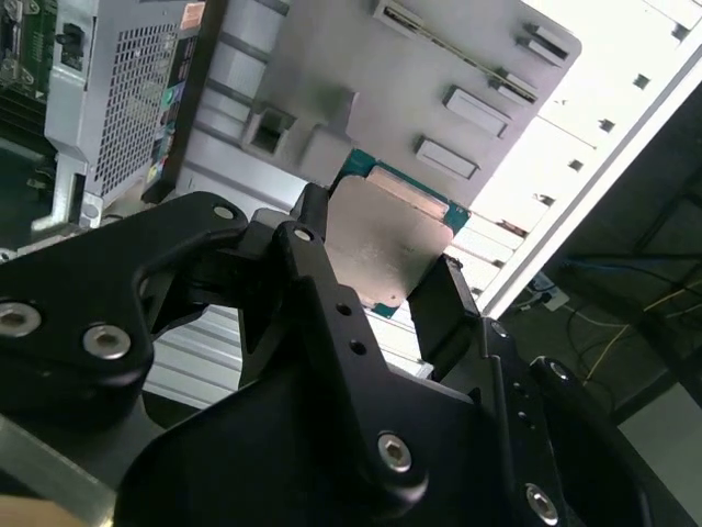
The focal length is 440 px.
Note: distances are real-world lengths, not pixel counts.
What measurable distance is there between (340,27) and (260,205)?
0.578 ft

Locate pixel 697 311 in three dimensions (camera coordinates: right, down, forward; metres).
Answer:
(1.171, 0.168, 1.446)

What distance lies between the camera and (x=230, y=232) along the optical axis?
100mm

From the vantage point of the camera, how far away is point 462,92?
34.8cm

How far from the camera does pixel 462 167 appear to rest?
0.38 m

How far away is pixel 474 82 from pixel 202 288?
1.066 feet

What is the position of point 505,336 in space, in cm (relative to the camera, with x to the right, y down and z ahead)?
(4.2, 2.0, 11.6)

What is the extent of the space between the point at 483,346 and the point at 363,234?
54mm

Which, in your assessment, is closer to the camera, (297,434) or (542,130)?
(297,434)

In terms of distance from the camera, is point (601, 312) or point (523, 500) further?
point (601, 312)

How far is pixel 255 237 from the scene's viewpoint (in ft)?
0.36

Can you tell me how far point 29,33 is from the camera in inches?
13.22

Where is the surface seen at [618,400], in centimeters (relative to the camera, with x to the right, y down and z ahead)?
(107.8, 55.7, 172.4)

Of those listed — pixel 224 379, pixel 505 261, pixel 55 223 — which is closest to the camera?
pixel 55 223

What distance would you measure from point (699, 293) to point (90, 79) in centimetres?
175.7

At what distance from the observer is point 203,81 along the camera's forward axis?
0.35 m

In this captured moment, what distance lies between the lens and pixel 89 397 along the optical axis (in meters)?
0.06

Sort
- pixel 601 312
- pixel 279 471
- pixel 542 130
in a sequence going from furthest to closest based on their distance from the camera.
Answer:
pixel 601 312
pixel 542 130
pixel 279 471

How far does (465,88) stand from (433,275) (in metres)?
0.26

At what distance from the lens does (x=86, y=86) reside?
0.21 meters

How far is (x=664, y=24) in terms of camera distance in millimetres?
333

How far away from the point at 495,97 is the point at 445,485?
13.92 inches

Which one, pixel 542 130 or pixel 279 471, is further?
pixel 542 130
